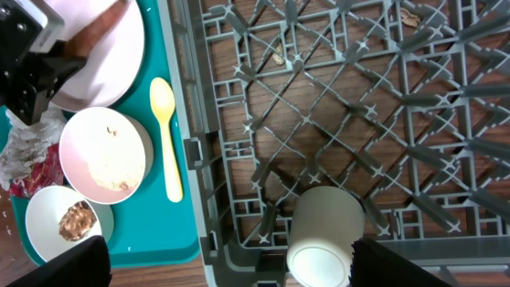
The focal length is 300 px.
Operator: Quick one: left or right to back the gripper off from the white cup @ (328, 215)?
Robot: Left.
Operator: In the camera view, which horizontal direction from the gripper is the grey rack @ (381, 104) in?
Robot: Right.
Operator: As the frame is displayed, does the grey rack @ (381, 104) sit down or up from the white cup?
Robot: Up.
